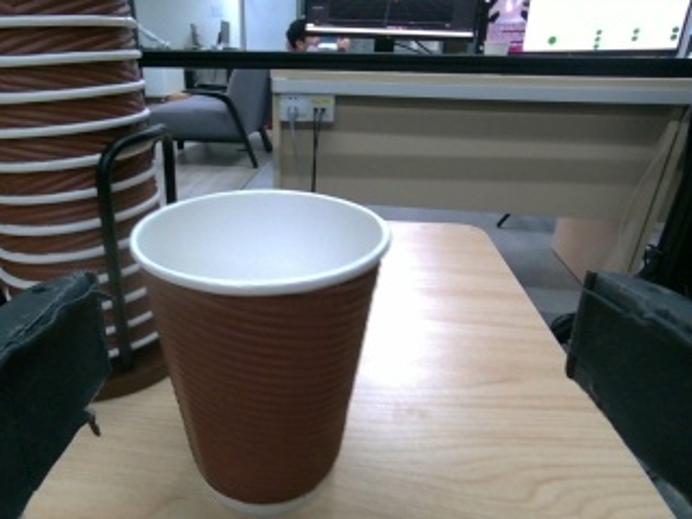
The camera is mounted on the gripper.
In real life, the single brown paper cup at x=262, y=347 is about 11.9 cm long.
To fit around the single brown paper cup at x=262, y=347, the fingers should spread 7.0 cm.
